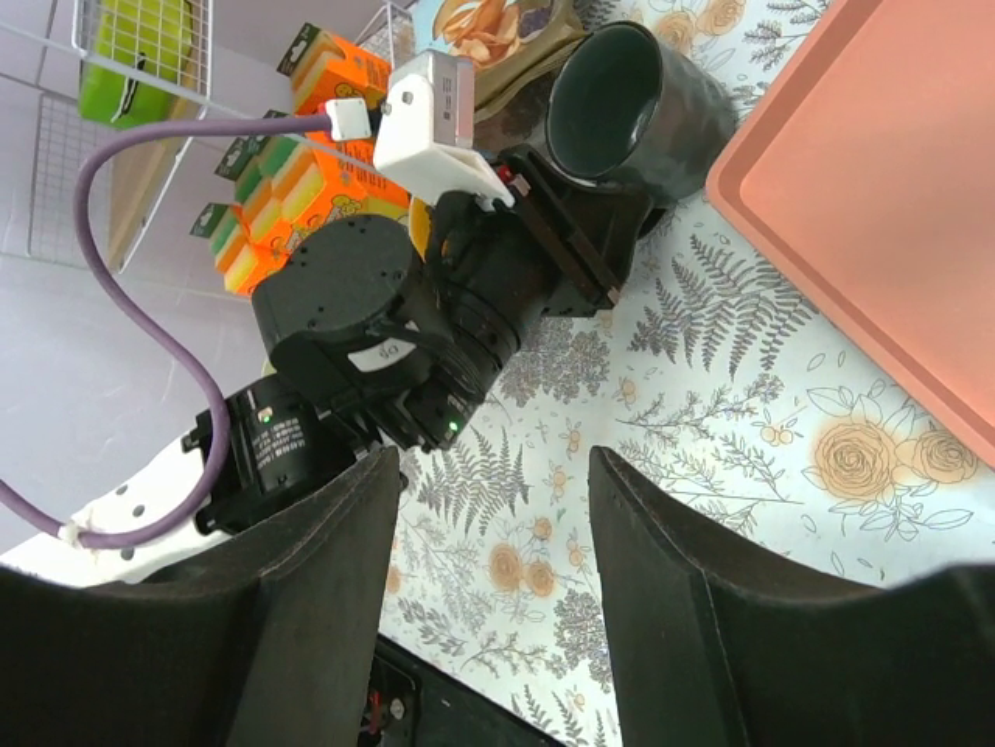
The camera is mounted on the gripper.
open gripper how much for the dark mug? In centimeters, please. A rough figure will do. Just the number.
11
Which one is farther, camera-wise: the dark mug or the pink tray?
dark mug
